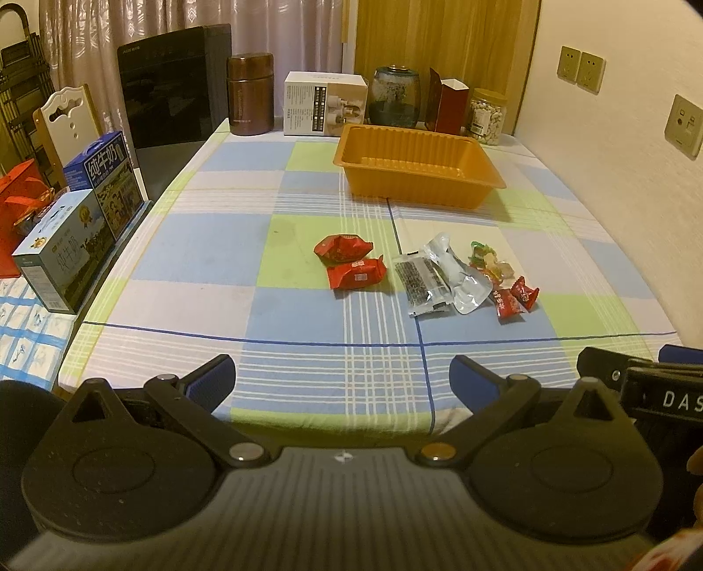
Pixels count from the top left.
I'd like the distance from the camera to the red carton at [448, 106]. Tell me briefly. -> It's 68.0 cm away.
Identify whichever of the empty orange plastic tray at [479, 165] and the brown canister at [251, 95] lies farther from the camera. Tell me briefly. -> The brown canister is the more distant one.
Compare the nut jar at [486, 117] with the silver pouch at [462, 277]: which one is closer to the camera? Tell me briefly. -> The silver pouch, it seems.
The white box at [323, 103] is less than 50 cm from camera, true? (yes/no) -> No
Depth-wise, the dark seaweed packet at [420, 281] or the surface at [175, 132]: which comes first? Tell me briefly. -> The dark seaweed packet at [420, 281], I think.
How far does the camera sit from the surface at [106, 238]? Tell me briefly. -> Around 75.3 cm.
